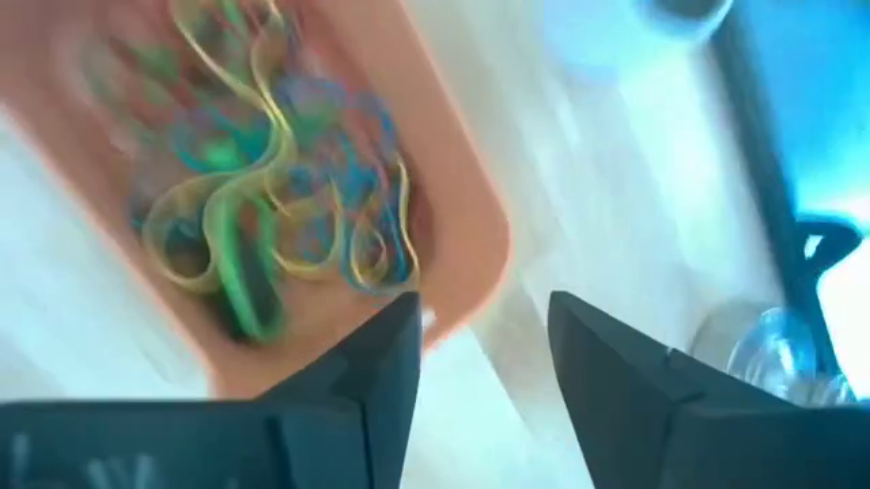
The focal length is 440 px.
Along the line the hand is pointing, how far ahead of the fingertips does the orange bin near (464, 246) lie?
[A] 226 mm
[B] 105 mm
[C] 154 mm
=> B
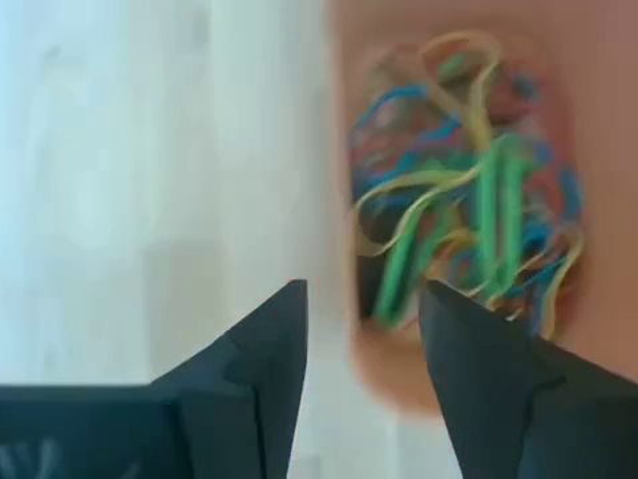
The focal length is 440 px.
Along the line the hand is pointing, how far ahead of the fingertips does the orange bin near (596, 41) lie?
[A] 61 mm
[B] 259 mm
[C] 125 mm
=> C
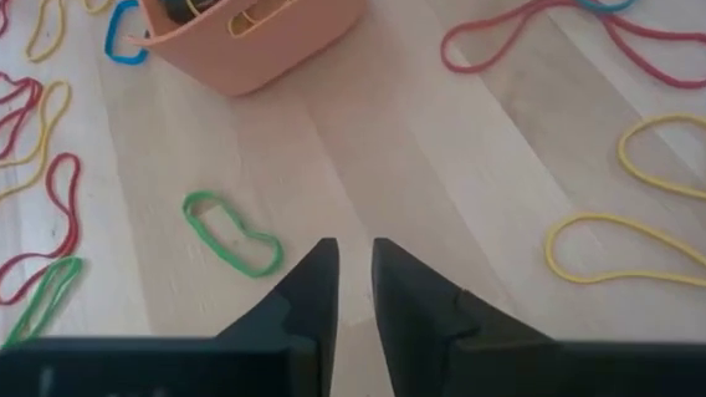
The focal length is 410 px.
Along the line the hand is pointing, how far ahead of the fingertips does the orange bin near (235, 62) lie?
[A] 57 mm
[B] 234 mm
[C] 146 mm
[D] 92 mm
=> C
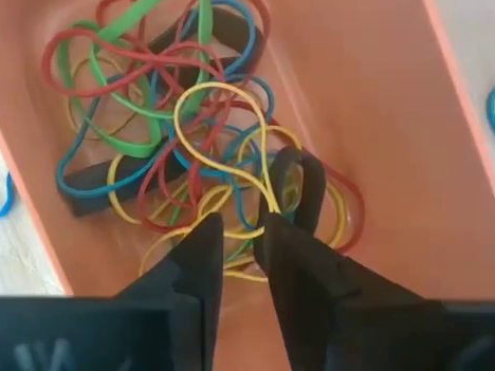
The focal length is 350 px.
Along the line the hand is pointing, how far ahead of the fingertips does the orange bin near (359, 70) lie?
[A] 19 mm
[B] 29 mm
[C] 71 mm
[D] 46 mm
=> D
